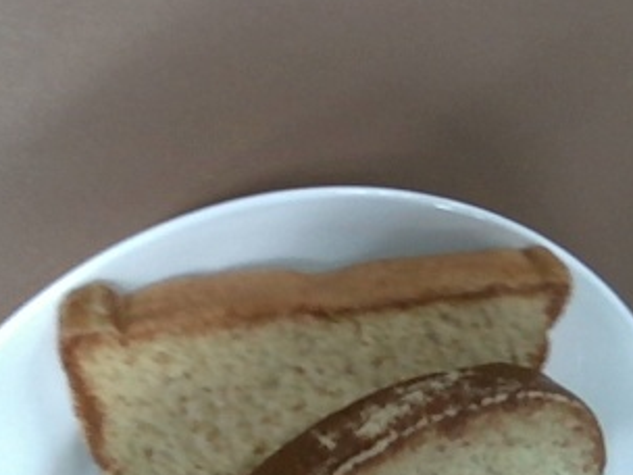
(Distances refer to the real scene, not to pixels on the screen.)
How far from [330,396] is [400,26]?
10.0 centimetres

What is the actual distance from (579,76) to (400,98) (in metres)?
0.054

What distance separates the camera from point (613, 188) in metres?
0.241

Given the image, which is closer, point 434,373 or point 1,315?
point 434,373

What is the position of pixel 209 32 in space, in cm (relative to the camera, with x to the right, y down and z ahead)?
(-2.6, -5.0, 20.6)

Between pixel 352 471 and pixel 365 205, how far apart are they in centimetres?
6.4

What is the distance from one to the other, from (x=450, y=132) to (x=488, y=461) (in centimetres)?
9.8

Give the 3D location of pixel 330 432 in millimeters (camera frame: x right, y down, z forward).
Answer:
(3, 39, 160)

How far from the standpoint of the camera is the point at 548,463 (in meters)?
0.170

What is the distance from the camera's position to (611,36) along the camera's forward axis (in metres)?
0.233

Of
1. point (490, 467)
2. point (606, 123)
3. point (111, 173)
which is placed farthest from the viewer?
point (606, 123)

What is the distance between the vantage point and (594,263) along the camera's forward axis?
24.4 centimetres

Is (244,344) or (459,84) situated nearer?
(244,344)

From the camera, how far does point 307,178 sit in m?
0.218

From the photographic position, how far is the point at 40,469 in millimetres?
188

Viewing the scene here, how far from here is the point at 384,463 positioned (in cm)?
15.2

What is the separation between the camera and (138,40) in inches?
7.95

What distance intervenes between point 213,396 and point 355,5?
4.21 inches

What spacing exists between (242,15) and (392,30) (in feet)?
0.130

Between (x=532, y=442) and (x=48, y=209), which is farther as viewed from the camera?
(x=48, y=209)

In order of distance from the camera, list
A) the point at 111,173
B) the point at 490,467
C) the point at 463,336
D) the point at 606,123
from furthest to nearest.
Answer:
1. the point at 606,123
2. the point at 111,173
3. the point at 463,336
4. the point at 490,467

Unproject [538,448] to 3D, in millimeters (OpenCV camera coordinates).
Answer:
(47, 45, 168)

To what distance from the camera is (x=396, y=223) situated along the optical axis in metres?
0.190
